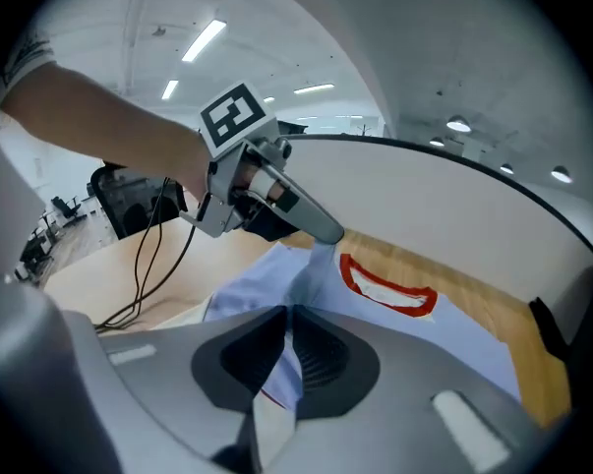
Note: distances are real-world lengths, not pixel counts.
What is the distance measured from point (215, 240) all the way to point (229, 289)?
16.7cm

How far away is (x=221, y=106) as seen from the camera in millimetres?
93

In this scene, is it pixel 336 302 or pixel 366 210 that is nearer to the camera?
pixel 336 302

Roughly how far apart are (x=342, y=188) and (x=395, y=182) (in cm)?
13.5

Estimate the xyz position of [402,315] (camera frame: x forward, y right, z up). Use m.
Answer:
(0.178, 0.155, -0.114)

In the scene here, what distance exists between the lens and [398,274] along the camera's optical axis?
26.0 centimetres

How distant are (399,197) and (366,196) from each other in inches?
3.21

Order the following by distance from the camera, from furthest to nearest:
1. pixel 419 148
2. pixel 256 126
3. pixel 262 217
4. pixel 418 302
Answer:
pixel 419 148 > pixel 418 302 > pixel 262 217 > pixel 256 126

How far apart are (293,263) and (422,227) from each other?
315mm

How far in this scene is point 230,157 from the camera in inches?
4.08

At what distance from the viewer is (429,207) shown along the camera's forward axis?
270 millimetres

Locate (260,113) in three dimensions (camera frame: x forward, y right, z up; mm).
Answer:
(94, -28, 97)

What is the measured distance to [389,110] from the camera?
2.355 metres

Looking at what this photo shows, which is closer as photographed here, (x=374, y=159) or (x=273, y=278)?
(x=273, y=278)

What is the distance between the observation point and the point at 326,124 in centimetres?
397.3

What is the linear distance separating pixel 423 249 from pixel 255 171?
0.410 meters

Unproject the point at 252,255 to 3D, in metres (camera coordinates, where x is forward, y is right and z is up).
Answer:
(0.289, -0.088, -0.037)

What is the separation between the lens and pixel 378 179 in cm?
31.9

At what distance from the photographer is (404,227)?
1.057ft

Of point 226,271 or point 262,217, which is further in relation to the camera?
point 226,271

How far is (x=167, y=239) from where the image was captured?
0.308m

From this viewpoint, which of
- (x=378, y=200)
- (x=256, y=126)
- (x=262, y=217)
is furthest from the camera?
(x=378, y=200)

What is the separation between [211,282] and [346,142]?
0.422 metres
